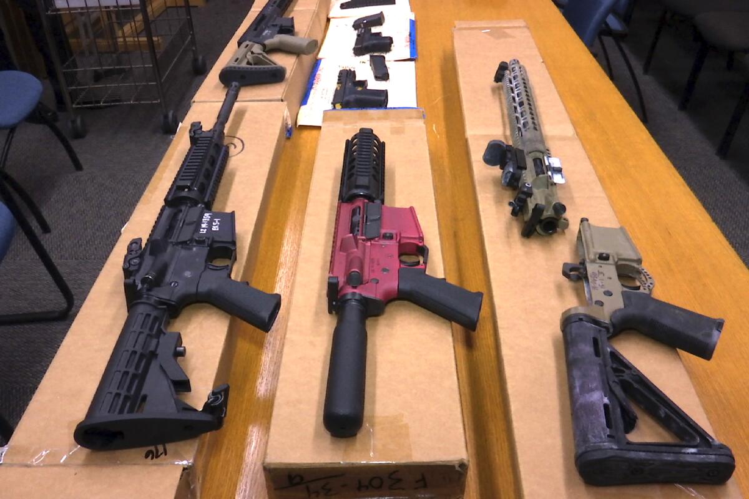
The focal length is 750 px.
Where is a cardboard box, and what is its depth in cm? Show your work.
Location: (284, 59)
Edge pixels: (194, 101), (324, 30)
Size in the image = sqrt((324 - 194)^2 + (101 - 30)^2) = 148 px
Actual size: about 38.4 cm
Depth = focal length * actual size / size in the image = 750 * 38.4 / 148 = 194.6 cm
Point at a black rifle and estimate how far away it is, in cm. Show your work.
Location: (163, 299)
Edge pixels: (133, 446), (235, 83)
Size in the image = sqrt((235 - 133)^2 + (446 - 83)^2) = 377 px
Actual size: about 63.9 cm
Depth = focal length * actual size / size in the image = 750 * 63.9 / 377 = 127.1 cm
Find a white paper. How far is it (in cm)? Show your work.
Location: (364, 72)
Edge pixels: (306, 96), (415, 75)
Size in the image = sqrt((415 - 306)^2 + (96 - 75)^2) = 111 px
Actual size: about 29.8 cm
Depth = focal length * actual size / size in the image = 750 * 29.8 / 111 = 201.4 cm
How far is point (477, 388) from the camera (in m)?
1.275
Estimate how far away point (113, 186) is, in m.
2.582
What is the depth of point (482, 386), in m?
1.276
